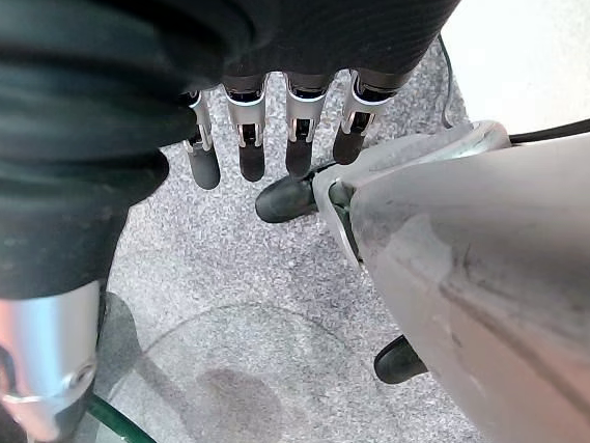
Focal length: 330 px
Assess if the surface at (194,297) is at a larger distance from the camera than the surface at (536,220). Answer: yes
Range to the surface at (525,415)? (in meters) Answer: 0.071 m
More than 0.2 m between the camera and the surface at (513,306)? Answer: no
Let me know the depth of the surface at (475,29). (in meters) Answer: 0.529 m
